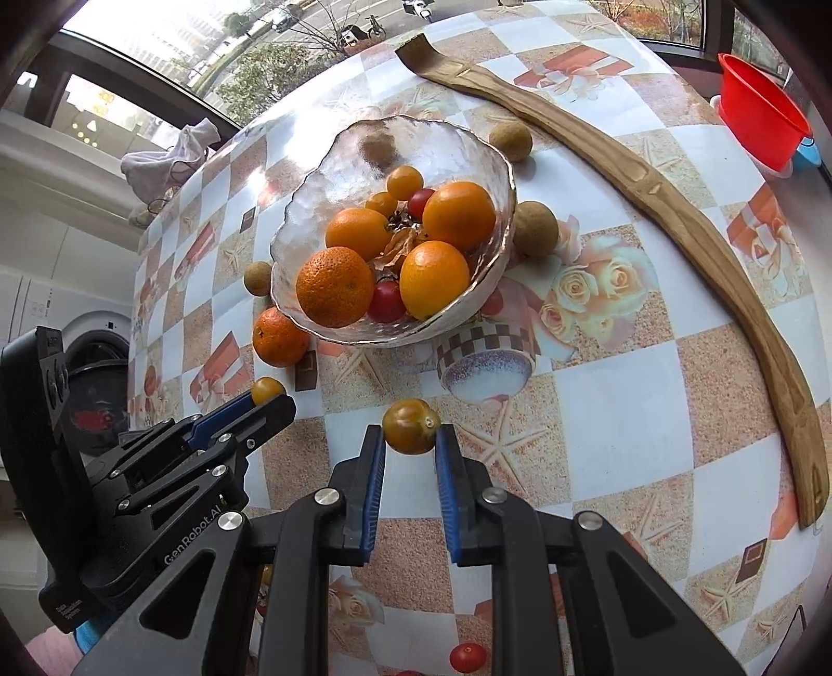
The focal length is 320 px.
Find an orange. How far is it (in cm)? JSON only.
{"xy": [333, 287], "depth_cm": 13.0}
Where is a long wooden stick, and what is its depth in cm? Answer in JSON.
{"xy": [639, 181], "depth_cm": 11.5}
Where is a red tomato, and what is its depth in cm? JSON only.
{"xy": [420, 198], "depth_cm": 15.5}
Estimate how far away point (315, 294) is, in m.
0.13
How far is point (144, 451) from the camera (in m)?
0.13
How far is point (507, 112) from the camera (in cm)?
16.2
